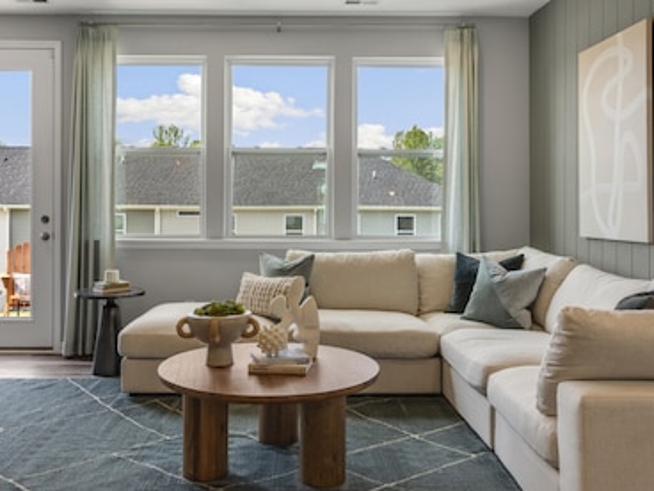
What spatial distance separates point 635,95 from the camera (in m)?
3.60

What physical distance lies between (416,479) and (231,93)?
334 cm

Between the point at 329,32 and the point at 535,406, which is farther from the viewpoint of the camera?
the point at 329,32

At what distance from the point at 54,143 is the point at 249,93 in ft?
5.20

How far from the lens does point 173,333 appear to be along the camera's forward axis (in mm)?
3795

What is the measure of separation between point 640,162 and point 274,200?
2613 millimetres

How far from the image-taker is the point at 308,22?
195 inches

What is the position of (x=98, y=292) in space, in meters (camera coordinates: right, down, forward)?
(-1.55, 0.32, 4.27)

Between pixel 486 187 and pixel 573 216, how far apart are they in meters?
0.84

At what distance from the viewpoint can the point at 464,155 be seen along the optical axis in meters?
5.00

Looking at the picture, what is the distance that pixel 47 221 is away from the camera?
4855 mm

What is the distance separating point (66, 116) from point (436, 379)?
3361 millimetres

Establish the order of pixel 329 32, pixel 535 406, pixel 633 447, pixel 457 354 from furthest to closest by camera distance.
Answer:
1. pixel 329 32
2. pixel 457 354
3. pixel 535 406
4. pixel 633 447

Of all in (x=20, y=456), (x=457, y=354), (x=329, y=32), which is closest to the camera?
(x=20, y=456)

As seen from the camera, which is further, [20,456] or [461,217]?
[461,217]

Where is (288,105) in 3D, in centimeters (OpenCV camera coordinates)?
(-31, -113, 510)

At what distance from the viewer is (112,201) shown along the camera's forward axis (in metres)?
4.81

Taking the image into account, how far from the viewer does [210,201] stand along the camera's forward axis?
16.5 ft

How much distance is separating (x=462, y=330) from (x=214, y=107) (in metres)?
2.57

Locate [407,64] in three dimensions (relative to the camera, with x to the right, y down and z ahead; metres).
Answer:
(0.64, -1.46, 5.14)

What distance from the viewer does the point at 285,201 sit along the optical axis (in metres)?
5.11

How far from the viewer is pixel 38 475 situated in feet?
8.87
